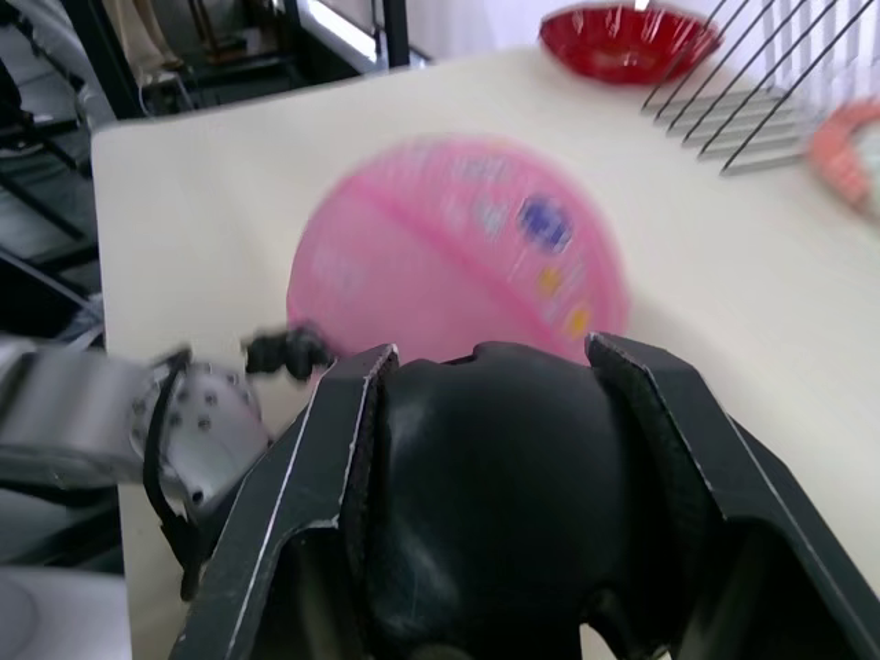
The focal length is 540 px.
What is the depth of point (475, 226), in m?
0.23
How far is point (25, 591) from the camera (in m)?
0.39
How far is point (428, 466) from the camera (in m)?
0.07
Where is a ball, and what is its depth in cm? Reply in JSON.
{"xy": [454, 244], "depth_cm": 22.4}
